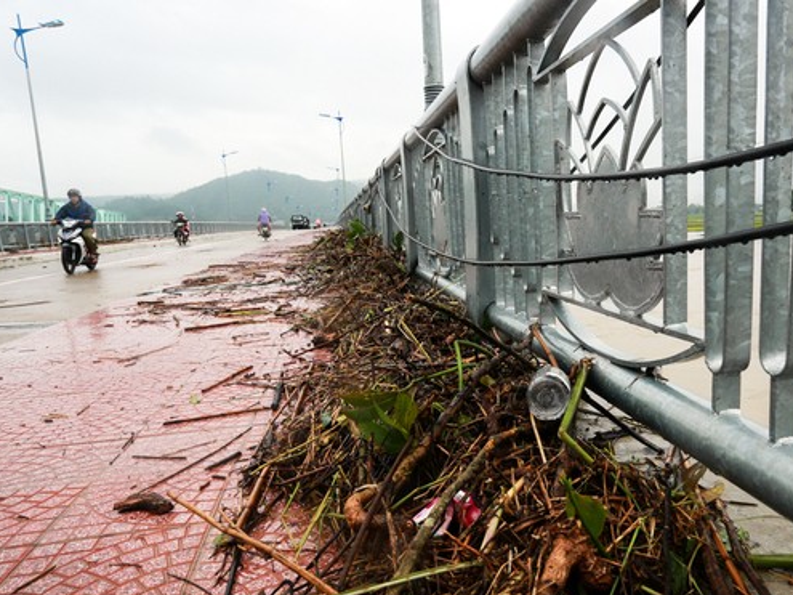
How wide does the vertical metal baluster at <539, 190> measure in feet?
0.2 ft
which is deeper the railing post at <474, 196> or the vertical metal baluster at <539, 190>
the railing post
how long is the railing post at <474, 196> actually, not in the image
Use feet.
2.9 ft
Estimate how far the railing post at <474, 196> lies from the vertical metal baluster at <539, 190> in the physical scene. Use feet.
1.8 ft
